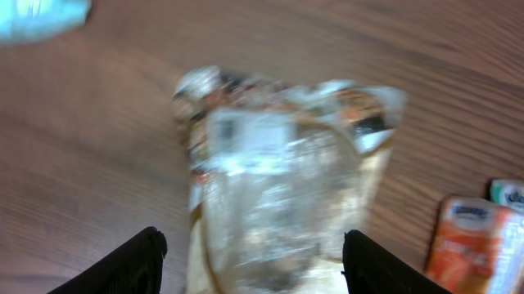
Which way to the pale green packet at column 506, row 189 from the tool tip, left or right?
Right
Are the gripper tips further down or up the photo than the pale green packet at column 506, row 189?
Down
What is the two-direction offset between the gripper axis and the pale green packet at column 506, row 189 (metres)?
Right by 0.210 m, then down by 0.056 m
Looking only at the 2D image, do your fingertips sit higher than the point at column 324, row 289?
Yes
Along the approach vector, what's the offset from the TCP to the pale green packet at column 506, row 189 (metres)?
0.119 m
